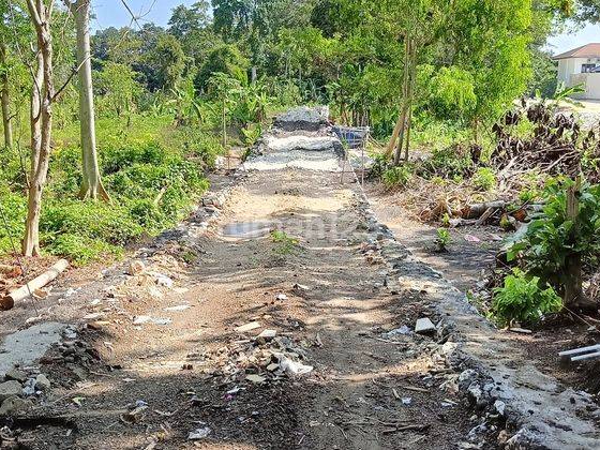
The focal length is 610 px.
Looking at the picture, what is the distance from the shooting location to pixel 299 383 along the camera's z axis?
185 inches

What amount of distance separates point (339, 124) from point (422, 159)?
13497 mm

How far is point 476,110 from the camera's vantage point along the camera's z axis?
58.8ft

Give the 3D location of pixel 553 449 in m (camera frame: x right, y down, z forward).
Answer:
(1.38, 1.22, 3.37)

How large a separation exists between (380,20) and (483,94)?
3.64 m

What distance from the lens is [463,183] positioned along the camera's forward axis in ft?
46.8

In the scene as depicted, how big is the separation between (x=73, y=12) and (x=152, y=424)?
29.9 feet

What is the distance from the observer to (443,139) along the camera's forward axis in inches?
884

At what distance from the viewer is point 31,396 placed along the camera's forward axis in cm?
437

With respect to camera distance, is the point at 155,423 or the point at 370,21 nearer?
the point at 155,423

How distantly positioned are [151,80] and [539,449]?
4780cm

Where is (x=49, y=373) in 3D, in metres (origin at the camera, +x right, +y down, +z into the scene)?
(-1.98, 1.17, 4.76)

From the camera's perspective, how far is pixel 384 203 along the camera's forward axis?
602 inches

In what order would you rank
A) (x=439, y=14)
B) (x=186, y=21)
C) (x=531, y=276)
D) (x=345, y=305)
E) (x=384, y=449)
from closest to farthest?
(x=384, y=449), (x=531, y=276), (x=345, y=305), (x=439, y=14), (x=186, y=21)

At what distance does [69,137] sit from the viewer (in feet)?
77.0

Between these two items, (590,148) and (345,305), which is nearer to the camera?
(345,305)

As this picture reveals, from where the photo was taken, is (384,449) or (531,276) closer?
(384,449)

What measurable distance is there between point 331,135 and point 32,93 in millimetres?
19278

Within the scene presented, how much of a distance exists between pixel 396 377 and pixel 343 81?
18.9 metres

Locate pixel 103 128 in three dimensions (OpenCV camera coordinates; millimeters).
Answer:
(-7828, -3861, 24035)

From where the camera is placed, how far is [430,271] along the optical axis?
26.6ft

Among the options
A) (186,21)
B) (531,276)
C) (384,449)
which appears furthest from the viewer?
(186,21)

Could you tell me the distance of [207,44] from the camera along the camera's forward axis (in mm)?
44568
